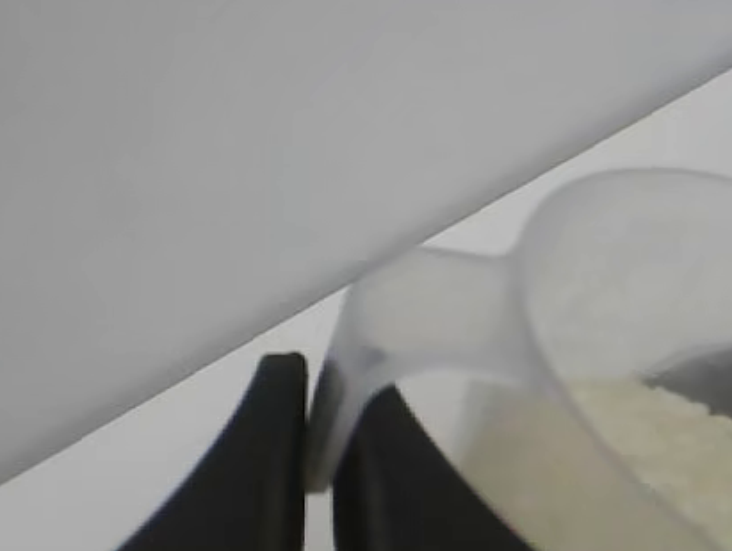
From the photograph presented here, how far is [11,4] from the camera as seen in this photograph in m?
0.32

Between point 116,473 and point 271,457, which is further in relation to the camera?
point 116,473

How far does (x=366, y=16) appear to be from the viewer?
42.3 centimetres

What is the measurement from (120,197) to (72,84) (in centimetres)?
5.9

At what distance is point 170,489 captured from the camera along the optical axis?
1.230ft

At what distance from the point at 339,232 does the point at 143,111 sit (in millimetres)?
141

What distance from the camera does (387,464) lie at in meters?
0.09

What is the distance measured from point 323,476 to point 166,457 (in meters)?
0.29

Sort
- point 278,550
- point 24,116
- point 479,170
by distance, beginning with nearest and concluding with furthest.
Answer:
1. point 278,550
2. point 24,116
3. point 479,170

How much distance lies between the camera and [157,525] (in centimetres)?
8.1

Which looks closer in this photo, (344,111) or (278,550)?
(278,550)

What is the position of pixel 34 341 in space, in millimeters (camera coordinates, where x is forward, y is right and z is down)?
(399, -144, 29)

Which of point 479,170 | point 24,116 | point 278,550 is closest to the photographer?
point 278,550

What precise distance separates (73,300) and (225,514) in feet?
1.11

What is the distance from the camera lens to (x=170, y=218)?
412 mm

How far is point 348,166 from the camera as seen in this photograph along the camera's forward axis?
0.46 meters

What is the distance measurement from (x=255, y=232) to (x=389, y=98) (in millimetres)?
95

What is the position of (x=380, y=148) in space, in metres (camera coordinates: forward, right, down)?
(0.473, 0.007, -0.065)

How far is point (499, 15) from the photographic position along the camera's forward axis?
479 mm

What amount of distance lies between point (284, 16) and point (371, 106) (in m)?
0.08

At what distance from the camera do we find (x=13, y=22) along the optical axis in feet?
1.05

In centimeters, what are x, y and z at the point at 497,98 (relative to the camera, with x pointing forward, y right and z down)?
(50.8, 7.3, -9.8)

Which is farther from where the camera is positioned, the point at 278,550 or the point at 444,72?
the point at 444,72
